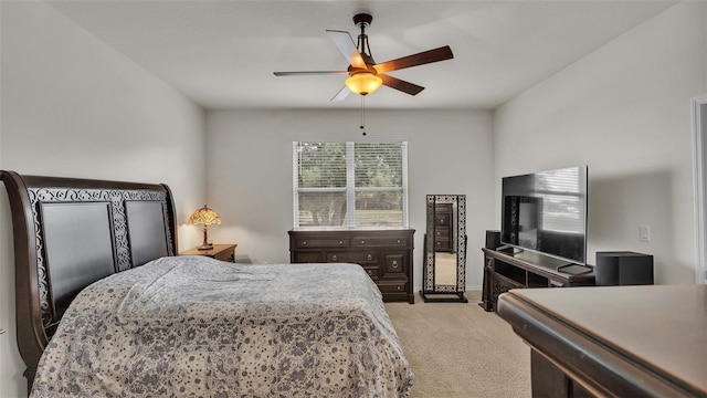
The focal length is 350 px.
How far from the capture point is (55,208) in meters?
2.20

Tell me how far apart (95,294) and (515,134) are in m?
4.56

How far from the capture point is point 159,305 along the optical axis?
6.84 ft

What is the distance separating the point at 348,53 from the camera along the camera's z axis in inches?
90.0

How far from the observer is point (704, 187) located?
7.32ft

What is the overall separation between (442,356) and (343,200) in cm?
259

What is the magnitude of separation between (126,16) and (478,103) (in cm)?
399

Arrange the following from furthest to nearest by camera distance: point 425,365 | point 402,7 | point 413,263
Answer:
1. point 413,263
2. point 425,365
3. point 402,7

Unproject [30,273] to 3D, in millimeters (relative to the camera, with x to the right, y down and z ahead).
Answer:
(-1834, 423, 1979)

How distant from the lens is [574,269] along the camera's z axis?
307cm

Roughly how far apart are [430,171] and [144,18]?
3762mm

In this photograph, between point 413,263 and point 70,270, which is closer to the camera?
point 70,270

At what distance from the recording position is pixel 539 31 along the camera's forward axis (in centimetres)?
272

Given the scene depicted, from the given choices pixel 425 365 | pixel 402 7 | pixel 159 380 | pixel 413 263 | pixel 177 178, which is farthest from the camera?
pixel 413 263

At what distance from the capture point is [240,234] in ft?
16.1

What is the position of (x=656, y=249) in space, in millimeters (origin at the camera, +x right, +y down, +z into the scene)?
(2204, 365, 2535)

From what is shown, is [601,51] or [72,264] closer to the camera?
[72,264]

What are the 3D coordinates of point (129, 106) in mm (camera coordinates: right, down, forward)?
(-2036, -839, 3174)

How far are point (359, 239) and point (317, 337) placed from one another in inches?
101

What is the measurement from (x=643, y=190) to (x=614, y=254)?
56 centimetres

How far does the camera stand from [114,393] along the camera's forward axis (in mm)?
1934

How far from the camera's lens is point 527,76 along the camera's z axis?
3.71 metres

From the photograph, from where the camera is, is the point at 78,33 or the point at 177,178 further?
the point at 177,178
